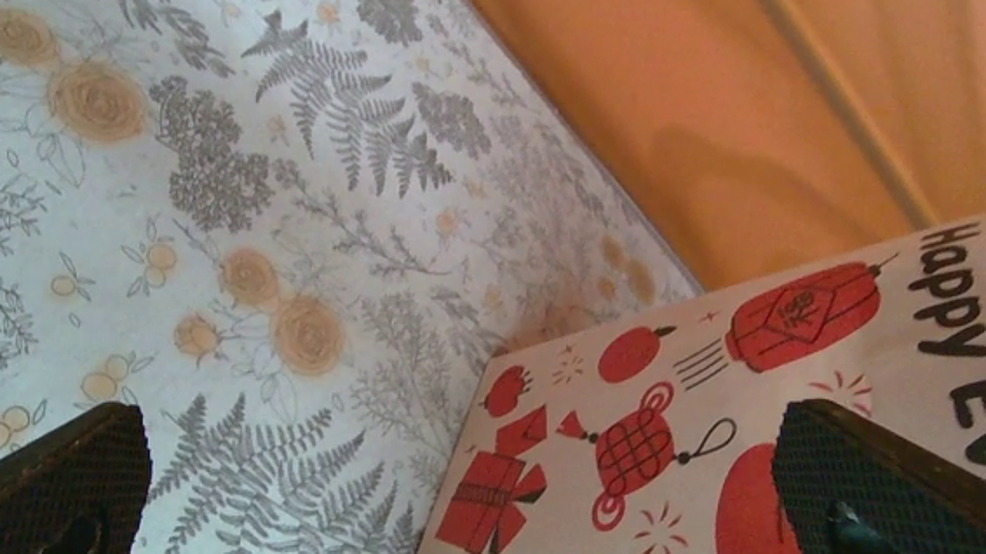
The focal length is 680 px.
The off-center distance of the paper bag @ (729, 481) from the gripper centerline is 10 cm to the right.
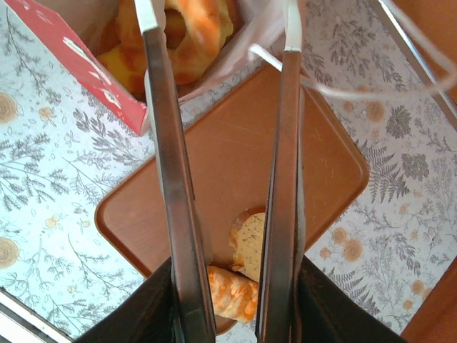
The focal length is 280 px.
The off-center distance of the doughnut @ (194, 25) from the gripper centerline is 3 cm to the left.
